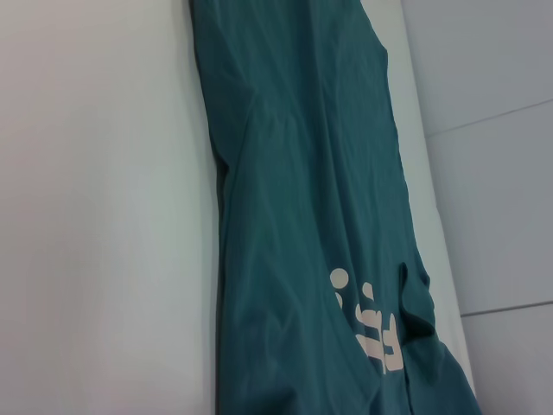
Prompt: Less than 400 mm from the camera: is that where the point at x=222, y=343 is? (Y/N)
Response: Y.

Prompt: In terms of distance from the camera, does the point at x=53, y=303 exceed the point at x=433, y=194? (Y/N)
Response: N.

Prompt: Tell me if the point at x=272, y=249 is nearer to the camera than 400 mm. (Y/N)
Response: Y.

